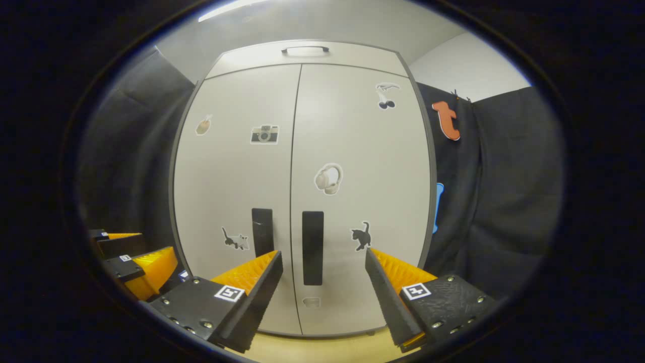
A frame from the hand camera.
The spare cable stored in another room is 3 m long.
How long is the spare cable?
3 m long

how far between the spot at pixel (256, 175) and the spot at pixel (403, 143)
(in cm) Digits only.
25.9

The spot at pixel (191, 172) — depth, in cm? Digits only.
23.6

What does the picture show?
A fisheye view shows black and yellow gripper fingers in front of a light-coloured two-door cabinet decorated with stickers, with dark fabric on both sides.

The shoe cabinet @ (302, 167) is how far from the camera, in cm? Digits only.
24.7

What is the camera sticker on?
The camera sticker is on the left door of the cabinet.

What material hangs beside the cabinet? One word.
Fabric

